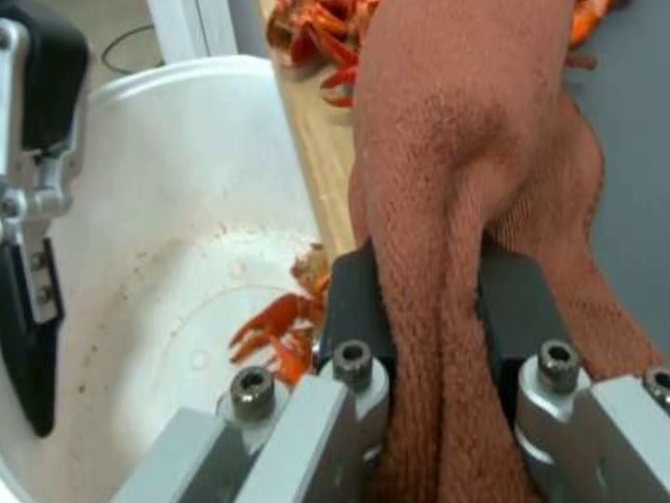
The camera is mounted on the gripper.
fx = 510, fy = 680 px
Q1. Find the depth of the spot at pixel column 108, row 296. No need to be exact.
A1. From the viewpoint of this photo, the spot at pixel column 108, row 296 is 278 millimeters away.

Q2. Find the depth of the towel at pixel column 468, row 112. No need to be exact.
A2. From the viewpoint of this photo, the towel at pixel column 468, row 112 is 116 millimeters away.

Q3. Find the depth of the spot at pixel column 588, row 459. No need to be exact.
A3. From the viewpoint of this photo, the spot at pixel column 588, row 459 is 77 millimeters away.

